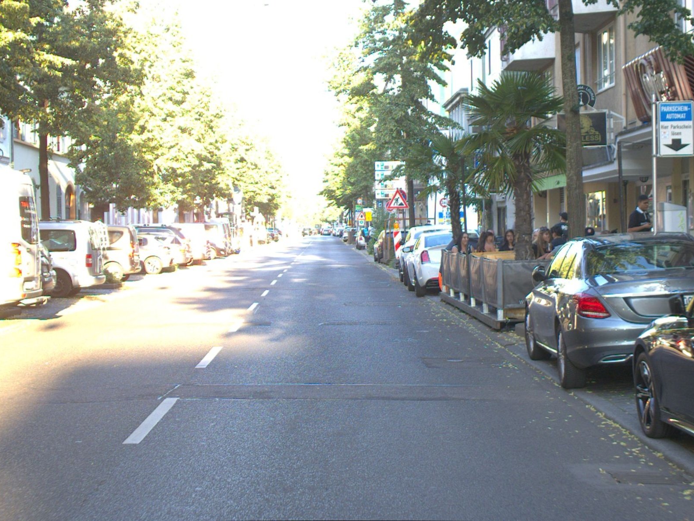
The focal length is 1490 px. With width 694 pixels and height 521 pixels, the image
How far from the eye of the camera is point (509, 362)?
58.4 feet

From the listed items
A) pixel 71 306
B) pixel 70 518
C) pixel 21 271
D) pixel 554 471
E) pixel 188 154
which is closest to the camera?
pixel 70 518

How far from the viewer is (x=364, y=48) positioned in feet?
189

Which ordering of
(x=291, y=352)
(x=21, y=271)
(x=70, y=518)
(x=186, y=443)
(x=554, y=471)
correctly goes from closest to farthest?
(x=70, y=518), (x=554, y=471), (x=186, y=443), (x=291, y=352), (x=21, y=271)

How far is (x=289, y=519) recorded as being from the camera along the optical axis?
8.03 metres

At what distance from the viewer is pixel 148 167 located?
5640cm

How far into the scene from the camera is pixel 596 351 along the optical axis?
1381 centimetres

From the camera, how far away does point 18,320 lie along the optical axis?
87.7 ft

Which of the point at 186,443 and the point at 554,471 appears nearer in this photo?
the point at 554,471

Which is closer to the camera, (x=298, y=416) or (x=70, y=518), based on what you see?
(x=70, y=518)

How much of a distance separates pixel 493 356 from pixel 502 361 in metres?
0.56

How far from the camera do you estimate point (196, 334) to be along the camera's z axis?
22.5 meters

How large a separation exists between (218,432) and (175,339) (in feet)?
33.9

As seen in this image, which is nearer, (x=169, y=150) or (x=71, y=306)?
(x=71, y=306)

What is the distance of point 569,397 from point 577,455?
12.0ft

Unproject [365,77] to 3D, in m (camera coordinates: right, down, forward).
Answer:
(0.70, -6.80, 55.58)

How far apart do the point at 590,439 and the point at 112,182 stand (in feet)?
186

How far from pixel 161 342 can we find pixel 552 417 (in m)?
9.25

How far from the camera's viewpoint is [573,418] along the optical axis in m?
12.8

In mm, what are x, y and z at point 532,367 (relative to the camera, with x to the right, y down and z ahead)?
(2147, 1220, 17192)

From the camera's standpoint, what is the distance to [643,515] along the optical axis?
837 centimetres

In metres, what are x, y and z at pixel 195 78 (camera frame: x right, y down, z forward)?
(-6.83, -8.17, 67.10)

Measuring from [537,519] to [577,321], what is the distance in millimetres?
5792
